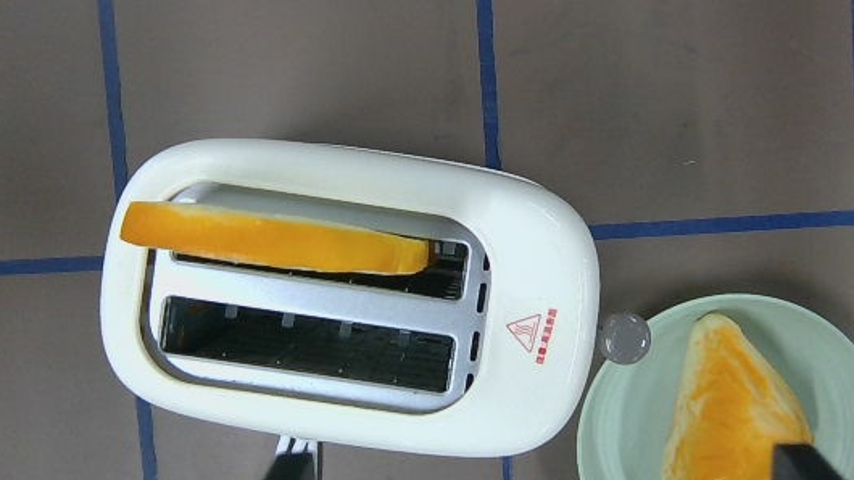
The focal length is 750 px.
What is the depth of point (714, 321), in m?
0.473
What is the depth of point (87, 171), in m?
0.493
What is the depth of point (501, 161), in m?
0.488
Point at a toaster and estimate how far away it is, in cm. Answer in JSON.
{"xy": [456, 358], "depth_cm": 33.3}
